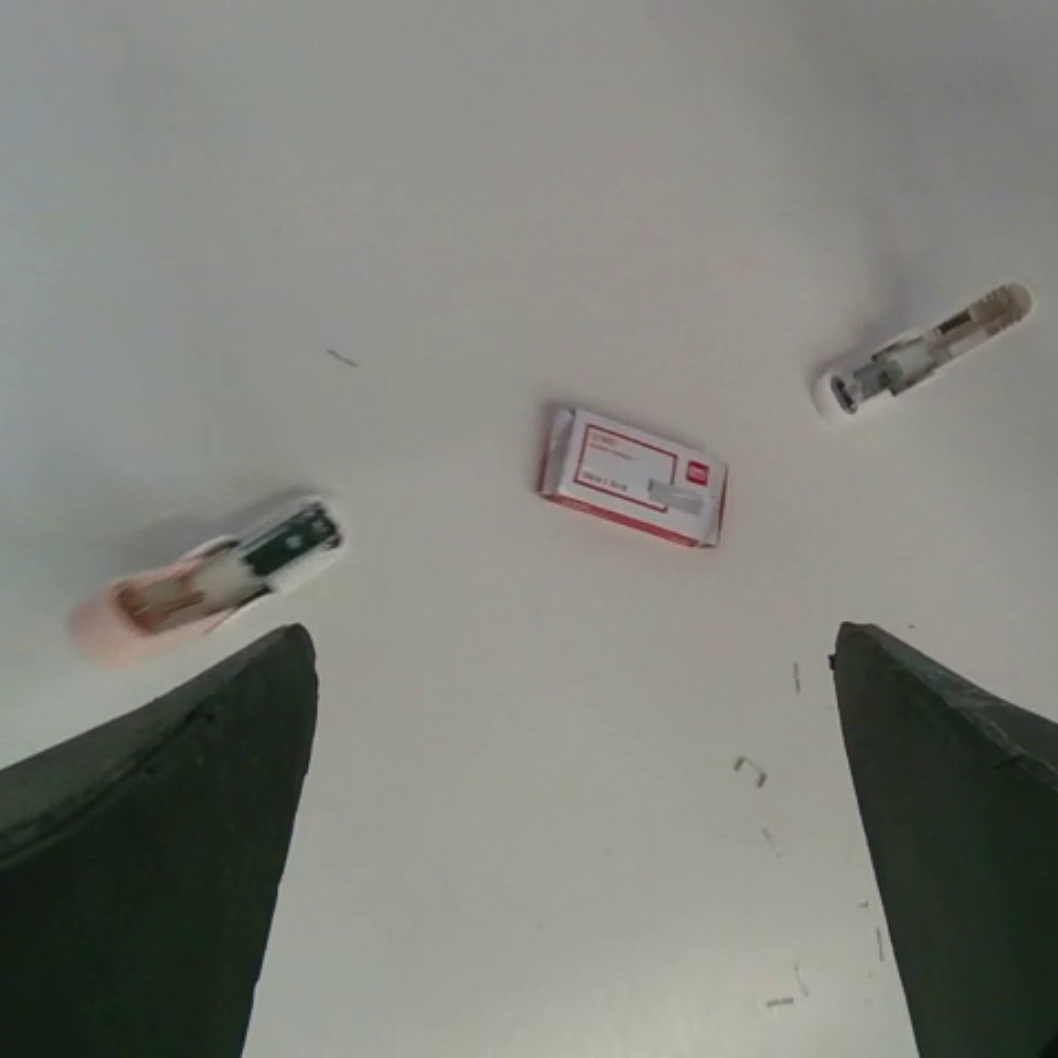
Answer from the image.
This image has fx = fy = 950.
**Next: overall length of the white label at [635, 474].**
77 mm

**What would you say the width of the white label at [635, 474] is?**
42 mm

